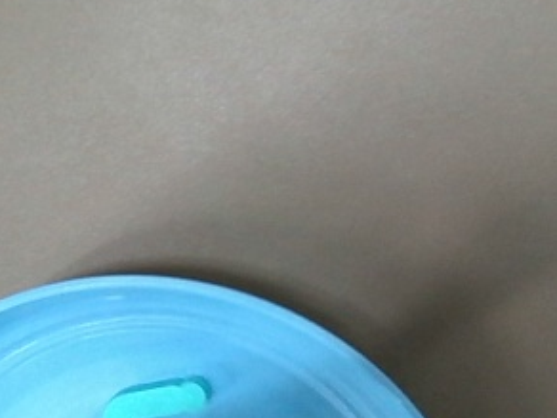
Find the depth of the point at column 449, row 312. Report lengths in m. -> about 0.22 meters
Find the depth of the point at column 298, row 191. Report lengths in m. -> about 0.22 meters
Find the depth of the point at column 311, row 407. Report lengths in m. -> about 0.21 meters
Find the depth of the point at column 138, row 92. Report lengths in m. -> about 0.22 meters
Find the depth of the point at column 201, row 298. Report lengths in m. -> about 0.20 meters
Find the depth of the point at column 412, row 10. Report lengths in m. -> about 0.21 meters
